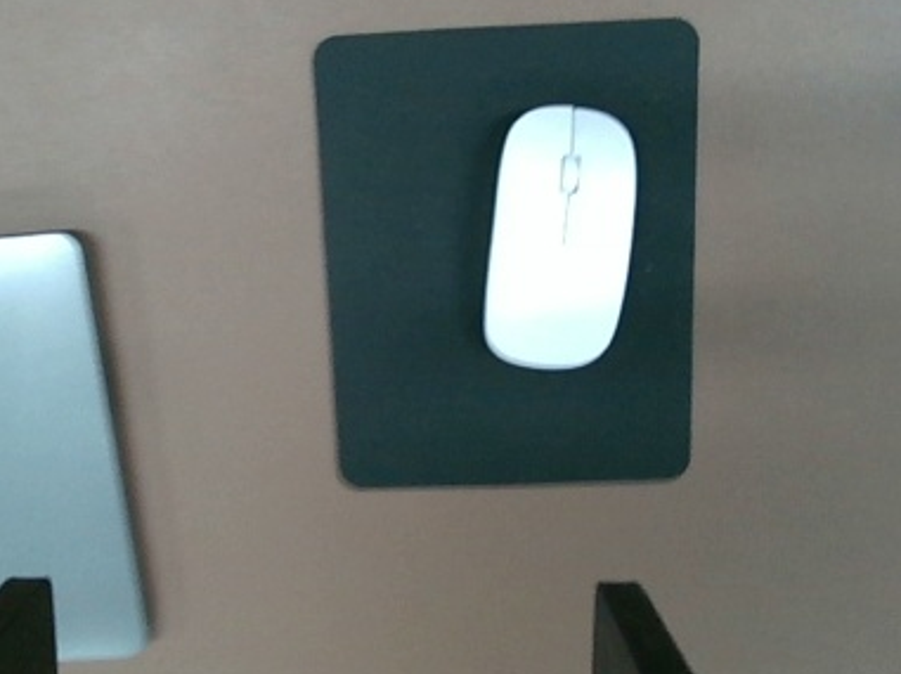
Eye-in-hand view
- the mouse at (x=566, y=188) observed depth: 37.7cm
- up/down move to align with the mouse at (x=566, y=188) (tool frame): up 8.2cm
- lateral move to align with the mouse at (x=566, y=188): right 8.6cm
